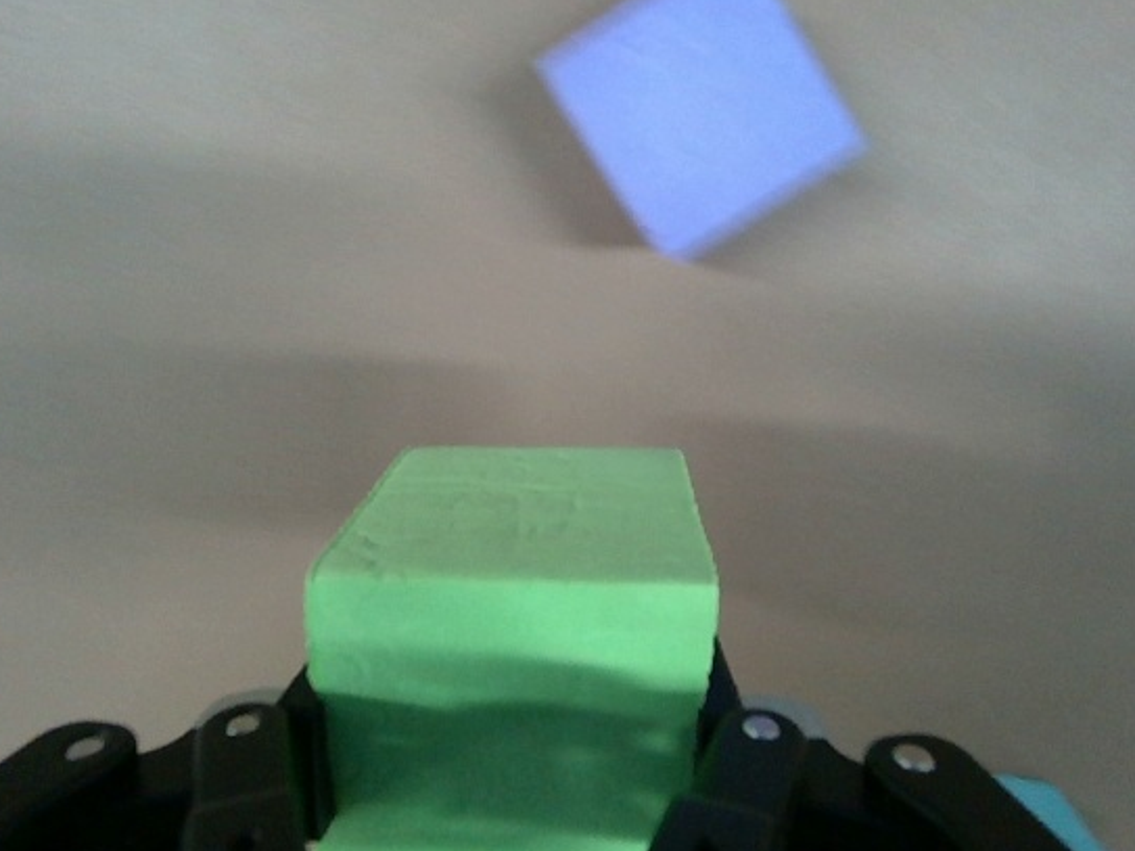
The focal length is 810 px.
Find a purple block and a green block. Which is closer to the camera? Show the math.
Purple block: at (699, 97), depth ~ 20.5 cm
Green block: at (513, 605), depth ~ 12.6 cm
Depths: 12.6 < 20.5
Answer: green block
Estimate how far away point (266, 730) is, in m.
0.111
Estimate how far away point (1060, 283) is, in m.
0.276
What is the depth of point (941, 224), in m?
0.272
